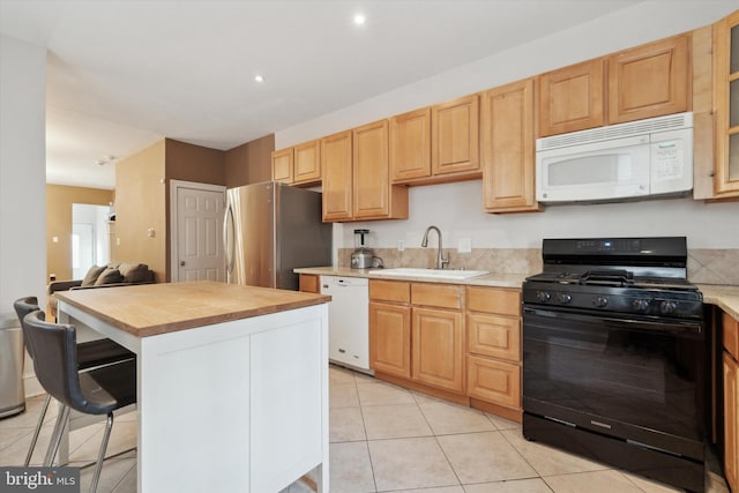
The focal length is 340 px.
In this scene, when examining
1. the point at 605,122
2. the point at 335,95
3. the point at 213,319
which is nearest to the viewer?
the point at 213,319

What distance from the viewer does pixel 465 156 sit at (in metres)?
2.61

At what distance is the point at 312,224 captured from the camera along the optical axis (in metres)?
3.72

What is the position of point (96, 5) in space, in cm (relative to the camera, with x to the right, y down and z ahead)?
(-170, -151, 214)

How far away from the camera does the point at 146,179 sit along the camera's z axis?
17.0 feet

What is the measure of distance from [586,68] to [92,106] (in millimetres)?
4598

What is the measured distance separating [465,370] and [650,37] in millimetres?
2396

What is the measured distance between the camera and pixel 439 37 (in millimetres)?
2492

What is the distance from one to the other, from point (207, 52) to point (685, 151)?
126 inches

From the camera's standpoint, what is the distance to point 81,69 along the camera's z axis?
291 centimetres

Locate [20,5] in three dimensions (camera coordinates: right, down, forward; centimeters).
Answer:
(-217, -150, 213)

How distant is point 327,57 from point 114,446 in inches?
117

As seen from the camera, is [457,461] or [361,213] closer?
[457,461]

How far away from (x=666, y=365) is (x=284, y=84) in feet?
11.2

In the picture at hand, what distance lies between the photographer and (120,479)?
5.34 feet

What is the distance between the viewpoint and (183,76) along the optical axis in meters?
3.04

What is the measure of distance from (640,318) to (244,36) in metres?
2.99

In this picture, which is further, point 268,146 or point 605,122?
point 268,146

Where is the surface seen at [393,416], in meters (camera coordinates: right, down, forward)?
(0.16, 1.14, 2.29)

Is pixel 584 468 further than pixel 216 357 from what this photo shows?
Yes

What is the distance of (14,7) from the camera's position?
2.14 meters

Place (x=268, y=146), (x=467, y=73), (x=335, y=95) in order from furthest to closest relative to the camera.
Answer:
1. (x=268, y=146)
2. (x=335, y=95)
3. (x=467, y=73)

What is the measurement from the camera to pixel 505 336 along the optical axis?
7.04ft
